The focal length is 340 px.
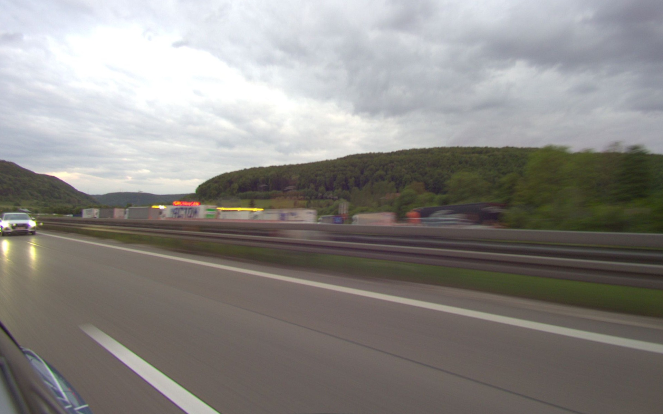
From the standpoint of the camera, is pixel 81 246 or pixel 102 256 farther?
pixel 81 246

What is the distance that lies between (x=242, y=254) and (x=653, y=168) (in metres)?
96.2

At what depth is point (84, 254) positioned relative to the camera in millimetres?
12703

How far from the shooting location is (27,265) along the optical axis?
976cm

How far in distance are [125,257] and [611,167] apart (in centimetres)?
9747

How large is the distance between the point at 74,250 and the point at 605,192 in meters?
99.5

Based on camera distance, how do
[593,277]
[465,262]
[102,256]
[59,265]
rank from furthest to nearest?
[102,256]
[59,265]
[465,262]
[593,277]

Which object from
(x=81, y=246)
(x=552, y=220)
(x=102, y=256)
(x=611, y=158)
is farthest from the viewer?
(x=611, y=158)

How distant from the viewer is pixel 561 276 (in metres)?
5.24

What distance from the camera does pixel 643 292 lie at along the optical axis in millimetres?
5458

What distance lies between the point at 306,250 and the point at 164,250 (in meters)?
8.07

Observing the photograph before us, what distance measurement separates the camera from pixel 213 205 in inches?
2469

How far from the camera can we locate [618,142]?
77.5 meters

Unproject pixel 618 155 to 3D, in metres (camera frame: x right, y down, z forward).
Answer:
(67.15, -11.28, 79.11)

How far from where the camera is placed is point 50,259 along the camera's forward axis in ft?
37.1

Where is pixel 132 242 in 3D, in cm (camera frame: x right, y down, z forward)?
(-946, 174, 1681)

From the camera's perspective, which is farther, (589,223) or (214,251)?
(589,223)

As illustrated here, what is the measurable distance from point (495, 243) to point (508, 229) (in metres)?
3.35

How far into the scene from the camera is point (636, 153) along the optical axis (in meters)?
74.7

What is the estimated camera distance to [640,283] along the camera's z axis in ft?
15.1

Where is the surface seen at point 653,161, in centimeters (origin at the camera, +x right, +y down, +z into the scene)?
(6947, -919, 7314)

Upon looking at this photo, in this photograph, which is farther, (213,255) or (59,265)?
(213,255)

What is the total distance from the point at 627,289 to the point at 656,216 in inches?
2780
